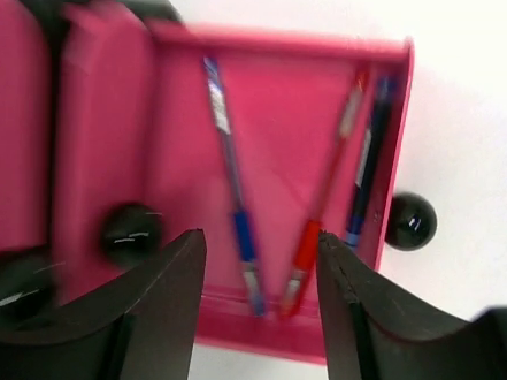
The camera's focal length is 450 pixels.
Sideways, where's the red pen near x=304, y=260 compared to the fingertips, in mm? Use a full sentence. The off-center distance of the red pen near x=304, y=260 from the gripper centerline is 23 mm right.
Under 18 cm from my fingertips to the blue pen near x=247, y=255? Yep.
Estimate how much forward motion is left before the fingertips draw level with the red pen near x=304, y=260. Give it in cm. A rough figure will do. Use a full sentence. The along-axis distance from the fingertips to the red pen near x=304, y=260 works out to 6 cm.
